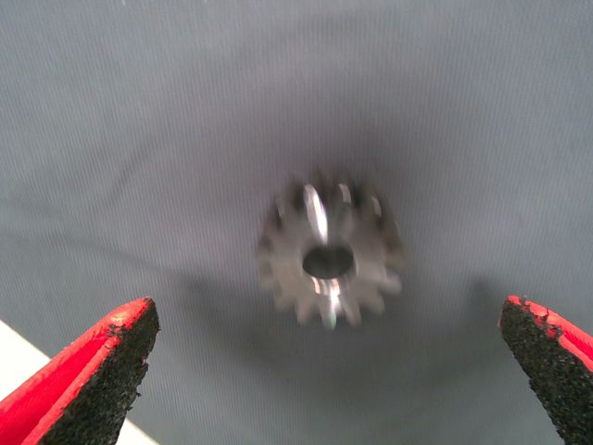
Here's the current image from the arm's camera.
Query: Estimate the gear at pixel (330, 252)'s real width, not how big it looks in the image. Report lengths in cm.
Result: 3.9 cm
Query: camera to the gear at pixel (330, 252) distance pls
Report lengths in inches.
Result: 4.0 in
